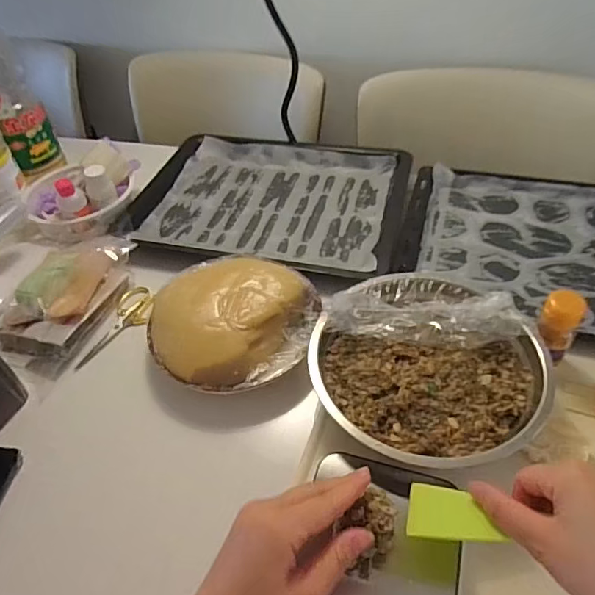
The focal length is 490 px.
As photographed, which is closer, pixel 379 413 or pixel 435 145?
pixel 379 413

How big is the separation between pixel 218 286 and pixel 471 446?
300mm

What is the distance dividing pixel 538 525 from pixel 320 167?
63.3cm

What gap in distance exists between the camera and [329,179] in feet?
2.554

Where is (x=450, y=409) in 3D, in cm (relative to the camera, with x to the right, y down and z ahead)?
(13.5, 9.9, 42.7)

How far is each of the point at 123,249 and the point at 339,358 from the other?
308mm

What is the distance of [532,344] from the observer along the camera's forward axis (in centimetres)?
46.0

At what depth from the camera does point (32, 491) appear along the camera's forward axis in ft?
1.519

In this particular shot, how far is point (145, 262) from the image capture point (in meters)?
0.644

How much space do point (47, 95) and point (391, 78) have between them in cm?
75.8

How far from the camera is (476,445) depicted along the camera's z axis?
16.16 inches

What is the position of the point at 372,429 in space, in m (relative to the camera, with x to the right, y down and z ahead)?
(0.067, 0.116, 0.429)

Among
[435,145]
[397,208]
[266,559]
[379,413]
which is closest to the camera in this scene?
[266,559]

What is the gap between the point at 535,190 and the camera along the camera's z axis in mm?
724

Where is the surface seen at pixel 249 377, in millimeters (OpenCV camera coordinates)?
(-48, 80, 485)

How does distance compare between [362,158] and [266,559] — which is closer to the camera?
[266,559]

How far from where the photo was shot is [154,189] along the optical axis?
2.424 ft

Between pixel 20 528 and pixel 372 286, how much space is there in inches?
16.08

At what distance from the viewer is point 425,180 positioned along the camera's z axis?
2.429ft

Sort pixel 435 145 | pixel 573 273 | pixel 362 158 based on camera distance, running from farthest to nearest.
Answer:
1. pixel 435 145
2. pixel 362 158
3. pixel 573 273

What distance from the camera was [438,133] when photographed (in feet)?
2.918

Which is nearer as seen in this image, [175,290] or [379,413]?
[379,413]

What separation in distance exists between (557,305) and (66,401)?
1.668 feet
